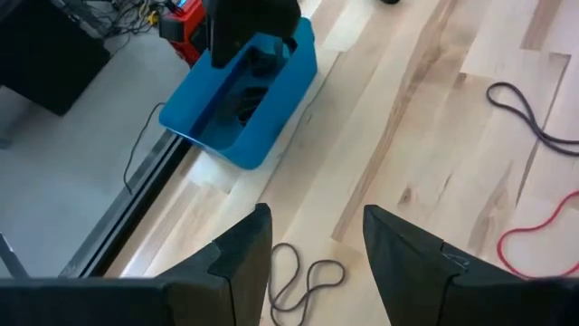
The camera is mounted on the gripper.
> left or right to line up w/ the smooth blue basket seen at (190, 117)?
Left
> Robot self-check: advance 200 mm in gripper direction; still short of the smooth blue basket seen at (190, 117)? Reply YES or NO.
YES
